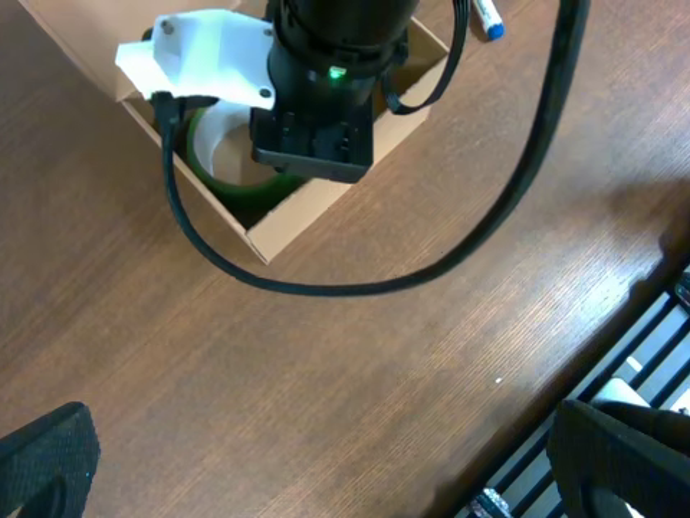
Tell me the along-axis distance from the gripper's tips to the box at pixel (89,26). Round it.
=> About 12 in along the axis.
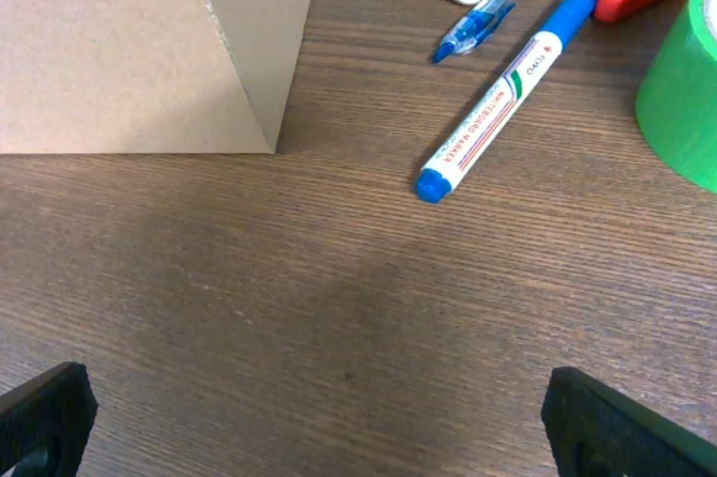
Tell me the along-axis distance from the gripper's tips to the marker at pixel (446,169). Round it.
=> About 4 in along the axis.
